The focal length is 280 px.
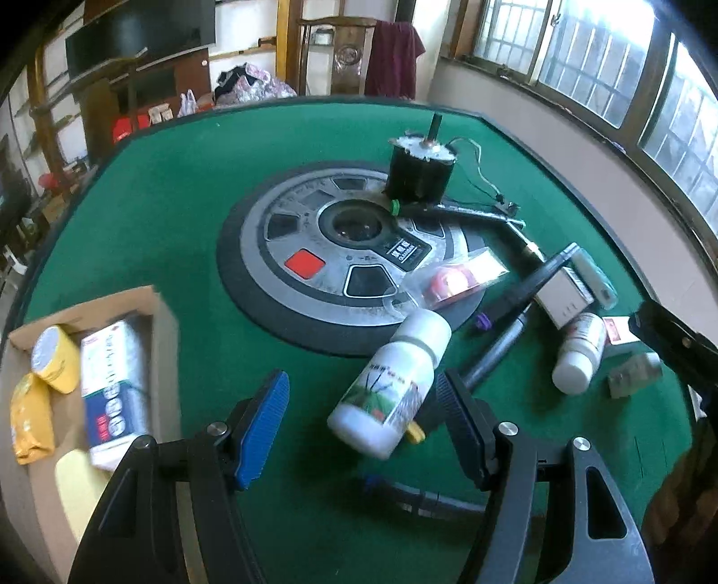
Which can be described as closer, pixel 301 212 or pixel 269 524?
pixel 269 524

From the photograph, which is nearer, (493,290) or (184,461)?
(184,461)

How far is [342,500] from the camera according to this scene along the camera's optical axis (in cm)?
11.1

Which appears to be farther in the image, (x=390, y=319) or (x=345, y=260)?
(x=345, y=260)

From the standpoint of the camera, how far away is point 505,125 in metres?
1.080

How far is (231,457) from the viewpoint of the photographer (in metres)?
0.065

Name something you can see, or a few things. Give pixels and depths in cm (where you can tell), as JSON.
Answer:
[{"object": "yellow packet", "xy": [29, 418]}, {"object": "yellow can", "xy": [51, 359]}, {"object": "cardboard box", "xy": [157, 324], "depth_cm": 11.7}, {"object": "round grey disc", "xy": [345, 256], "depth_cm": 19.6}, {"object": "blue pen", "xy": [404, 492], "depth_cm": 10.9}, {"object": "black motor", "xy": [419, 168], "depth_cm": 20.6}]

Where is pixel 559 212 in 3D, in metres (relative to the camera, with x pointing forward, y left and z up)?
(0.298, -0.281, 0.130)

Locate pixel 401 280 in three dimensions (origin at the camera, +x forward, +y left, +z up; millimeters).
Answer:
(190, -29, 17)

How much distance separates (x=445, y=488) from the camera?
0.117 m

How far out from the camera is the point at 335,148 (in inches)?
11.73

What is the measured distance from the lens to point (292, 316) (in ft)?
0.542

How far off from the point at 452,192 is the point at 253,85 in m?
1.552

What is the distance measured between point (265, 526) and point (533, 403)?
0.572 ft

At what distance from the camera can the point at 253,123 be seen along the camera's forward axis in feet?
1.113

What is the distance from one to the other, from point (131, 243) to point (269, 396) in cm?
21.9

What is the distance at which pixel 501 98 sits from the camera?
1.022 metres

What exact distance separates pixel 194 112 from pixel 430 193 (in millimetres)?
1708
